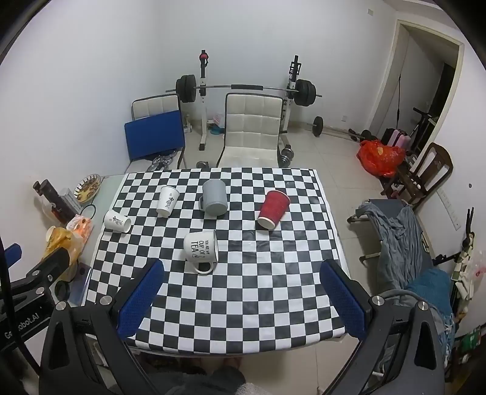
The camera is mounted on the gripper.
The physical width of the red paper cup comes out to 8 cm.
Comparing the red bag and the red paper cup, the smaller distance from the camera belongs to the red paper cup.
Between the grey mug and the checkered cloth, the one more in the foreground is the checkered cloth.
In real life, the red paper cup is about 13 cm long.
